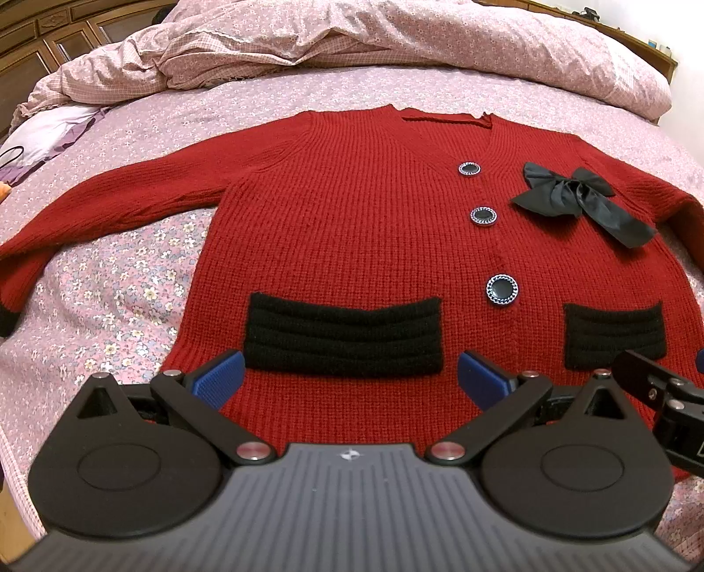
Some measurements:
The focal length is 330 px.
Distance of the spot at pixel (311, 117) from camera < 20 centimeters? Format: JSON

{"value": false}

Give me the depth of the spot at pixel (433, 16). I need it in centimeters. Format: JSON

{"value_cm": 49.9}

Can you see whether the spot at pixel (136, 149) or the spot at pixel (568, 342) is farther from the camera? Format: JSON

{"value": "spot at pixel (136, 149)"}

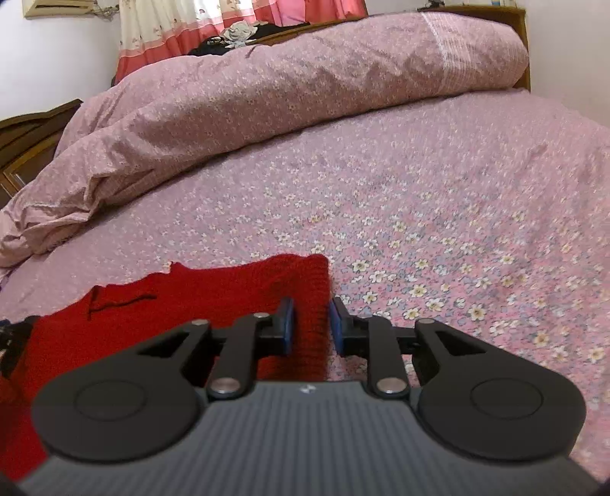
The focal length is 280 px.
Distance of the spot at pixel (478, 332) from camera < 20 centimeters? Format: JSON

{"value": true}

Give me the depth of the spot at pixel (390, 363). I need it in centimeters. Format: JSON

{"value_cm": 6.6}

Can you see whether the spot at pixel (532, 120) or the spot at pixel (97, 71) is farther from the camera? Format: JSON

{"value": "spot at pixel (97, 71)"}

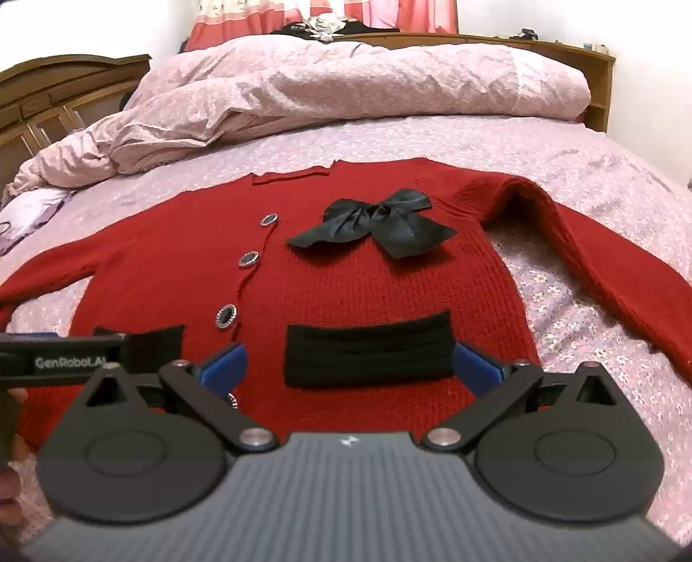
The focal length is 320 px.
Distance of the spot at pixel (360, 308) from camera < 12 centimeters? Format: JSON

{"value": false}

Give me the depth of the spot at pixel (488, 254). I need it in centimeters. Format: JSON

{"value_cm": 25.0}

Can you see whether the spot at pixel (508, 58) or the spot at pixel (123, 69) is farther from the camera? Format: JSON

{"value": "spot at pixel (123, 69)"}

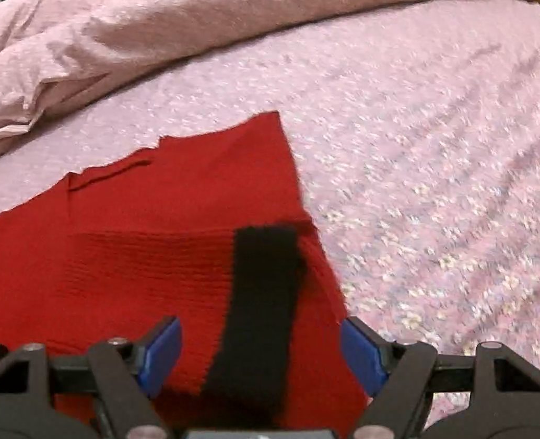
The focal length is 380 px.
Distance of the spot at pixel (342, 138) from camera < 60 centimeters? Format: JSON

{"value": true}

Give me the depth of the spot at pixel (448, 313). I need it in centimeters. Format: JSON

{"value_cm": 20.1}

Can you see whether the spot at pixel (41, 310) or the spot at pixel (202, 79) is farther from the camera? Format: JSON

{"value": "spot at pixel (202, 79)"}

